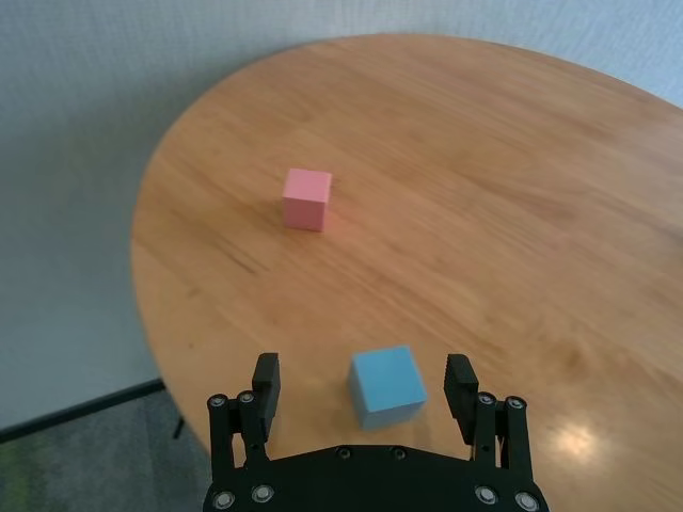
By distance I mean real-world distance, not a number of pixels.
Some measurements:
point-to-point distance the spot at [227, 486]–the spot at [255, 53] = 491 millimetres
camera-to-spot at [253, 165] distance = 344 millimetres
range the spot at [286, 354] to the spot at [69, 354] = 691 millimetres
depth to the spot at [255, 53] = 485 millimetres
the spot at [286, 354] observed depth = 243 millimetres
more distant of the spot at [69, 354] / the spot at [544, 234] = The spot at [69, 354]
